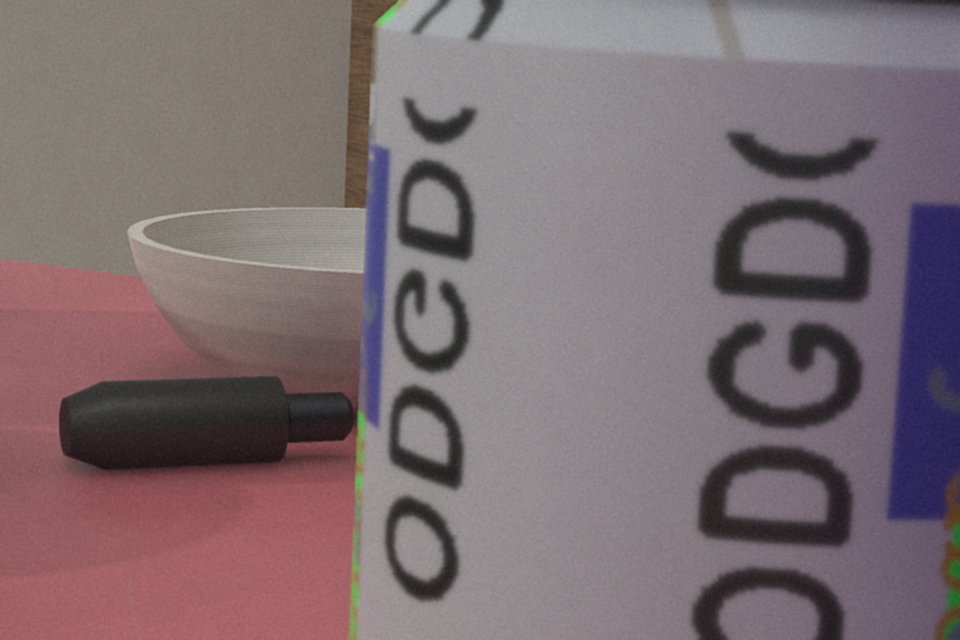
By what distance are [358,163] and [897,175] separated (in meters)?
4.16

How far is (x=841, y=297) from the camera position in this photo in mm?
193

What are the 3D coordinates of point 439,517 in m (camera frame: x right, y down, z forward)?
(-0.004, 0.019, 0.213)

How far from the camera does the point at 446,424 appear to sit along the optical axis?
21.1 cm

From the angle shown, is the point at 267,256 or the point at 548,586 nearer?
the point at 548,586

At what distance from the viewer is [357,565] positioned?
0.765ft

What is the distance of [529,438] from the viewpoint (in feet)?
0.67

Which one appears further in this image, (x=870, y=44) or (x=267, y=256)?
(x=267, y=256)

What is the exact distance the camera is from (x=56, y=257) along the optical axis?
3993 mm

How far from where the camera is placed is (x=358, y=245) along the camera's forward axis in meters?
0.52

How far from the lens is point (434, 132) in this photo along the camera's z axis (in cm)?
21.0

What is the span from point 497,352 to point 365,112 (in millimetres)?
4127

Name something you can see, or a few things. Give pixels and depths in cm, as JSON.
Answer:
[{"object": "plug", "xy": [196, 421], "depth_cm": 40.4}]

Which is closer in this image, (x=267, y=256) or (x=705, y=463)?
(x=705, y=463)

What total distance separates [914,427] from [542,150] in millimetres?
40

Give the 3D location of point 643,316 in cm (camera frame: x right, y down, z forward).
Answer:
(1.4, 0.0, 19.7)

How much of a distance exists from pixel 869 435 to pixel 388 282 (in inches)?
2.00

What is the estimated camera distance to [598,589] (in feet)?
0.66
